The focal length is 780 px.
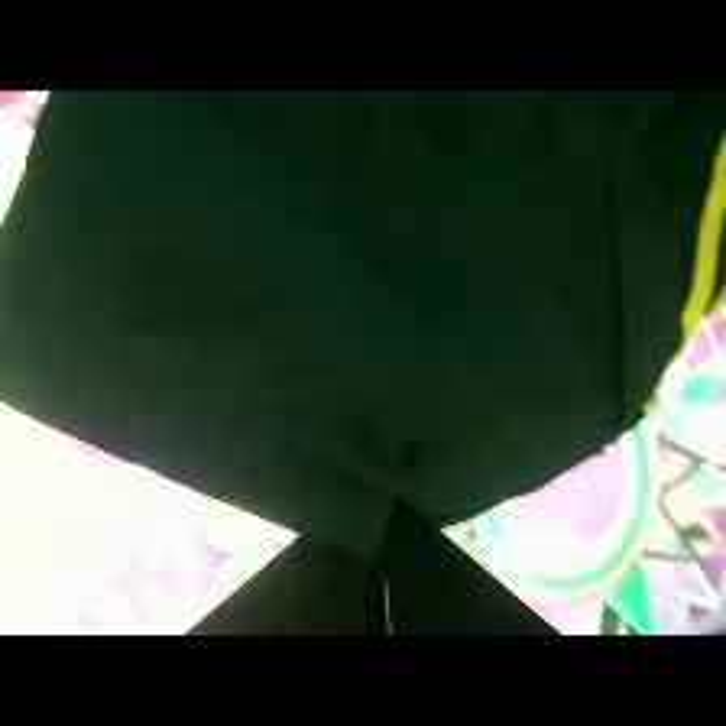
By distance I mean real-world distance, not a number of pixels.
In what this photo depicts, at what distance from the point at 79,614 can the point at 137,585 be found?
20 millimetres

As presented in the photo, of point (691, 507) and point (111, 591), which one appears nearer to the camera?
point (111, 591)

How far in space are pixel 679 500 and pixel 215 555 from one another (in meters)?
0.238

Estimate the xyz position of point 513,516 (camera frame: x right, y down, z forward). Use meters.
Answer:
(0.075, 0.061, 0.333)

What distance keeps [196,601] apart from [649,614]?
22.5 centimetres

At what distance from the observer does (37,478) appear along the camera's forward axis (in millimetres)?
247

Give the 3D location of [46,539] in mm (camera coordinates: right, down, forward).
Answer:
(-93, 52, 247)

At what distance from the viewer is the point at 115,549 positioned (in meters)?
0.256

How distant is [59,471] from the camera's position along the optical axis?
249 mm

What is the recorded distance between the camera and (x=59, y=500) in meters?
0.249

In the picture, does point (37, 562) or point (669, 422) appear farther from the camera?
point (669, 422)

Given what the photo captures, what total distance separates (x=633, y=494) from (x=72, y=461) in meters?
0.255

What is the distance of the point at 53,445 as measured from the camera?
249mm

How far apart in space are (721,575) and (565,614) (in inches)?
4.10

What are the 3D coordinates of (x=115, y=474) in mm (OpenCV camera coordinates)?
(-74, 33, 257)

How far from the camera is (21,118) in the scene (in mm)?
250

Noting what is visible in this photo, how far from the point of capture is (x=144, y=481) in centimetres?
26.1

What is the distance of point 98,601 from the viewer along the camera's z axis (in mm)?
252

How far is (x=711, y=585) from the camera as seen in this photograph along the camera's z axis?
39.0 cm

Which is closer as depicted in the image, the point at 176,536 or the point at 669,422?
the point at 176,536

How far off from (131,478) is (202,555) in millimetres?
37
